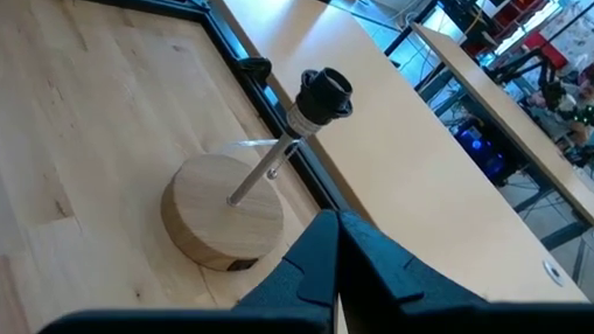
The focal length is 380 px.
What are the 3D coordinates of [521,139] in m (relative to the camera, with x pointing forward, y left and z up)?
(2.082, -1.250, 0.153)

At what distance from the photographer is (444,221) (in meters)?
0.841

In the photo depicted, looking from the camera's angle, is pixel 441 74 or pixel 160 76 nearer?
pixel 160 76

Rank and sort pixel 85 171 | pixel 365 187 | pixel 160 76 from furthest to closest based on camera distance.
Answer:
pixel 365 187
pixel 160 76
pixel 85 171

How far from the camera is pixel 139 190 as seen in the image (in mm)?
408

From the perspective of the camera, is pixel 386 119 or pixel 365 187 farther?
pixel 386 119

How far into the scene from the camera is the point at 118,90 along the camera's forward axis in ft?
1.573

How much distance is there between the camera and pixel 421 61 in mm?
3427

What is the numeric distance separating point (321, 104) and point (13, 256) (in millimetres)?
277

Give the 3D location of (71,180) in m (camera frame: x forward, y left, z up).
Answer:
(0.371, 0.220, -0.013)

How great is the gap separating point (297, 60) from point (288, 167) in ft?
1.332

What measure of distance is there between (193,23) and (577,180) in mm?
2491

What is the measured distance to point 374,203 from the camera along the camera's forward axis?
71.2cm

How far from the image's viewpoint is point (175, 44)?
2.019 feet

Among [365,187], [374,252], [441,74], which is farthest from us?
[441,74]

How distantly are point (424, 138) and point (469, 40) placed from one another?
2383 millimetres

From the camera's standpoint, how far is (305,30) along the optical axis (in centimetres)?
105.9

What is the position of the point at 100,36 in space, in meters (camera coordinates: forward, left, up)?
(0.522, 0.272, 0.180)

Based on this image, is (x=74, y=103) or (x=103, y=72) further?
(x=103, y=72)

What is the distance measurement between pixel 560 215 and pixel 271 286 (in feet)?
11.948

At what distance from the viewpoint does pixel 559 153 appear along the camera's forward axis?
8.204 ft

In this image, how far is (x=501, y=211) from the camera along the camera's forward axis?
1.099 metres

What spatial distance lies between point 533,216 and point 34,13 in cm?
348.3
